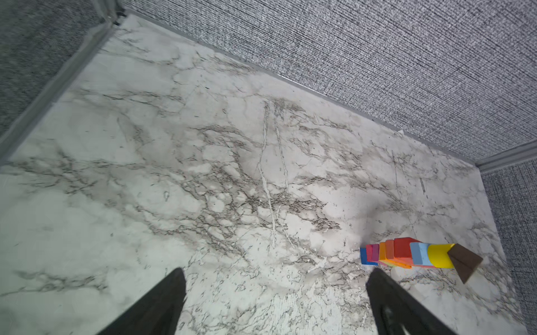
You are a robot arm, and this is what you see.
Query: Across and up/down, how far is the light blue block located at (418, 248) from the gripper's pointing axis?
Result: Shift 21.2 cm to the right and 13.1 cm down.
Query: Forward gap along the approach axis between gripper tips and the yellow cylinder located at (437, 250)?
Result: It's 12.6 cm.
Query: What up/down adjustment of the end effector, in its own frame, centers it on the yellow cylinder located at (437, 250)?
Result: The up/down offset of the yellow cylinder located at (437, 250) from the tool axis, in the gripper frame, is 12.4 cm down.
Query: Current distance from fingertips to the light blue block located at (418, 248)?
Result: 28.5 cm in a straight line.
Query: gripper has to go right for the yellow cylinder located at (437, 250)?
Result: yes
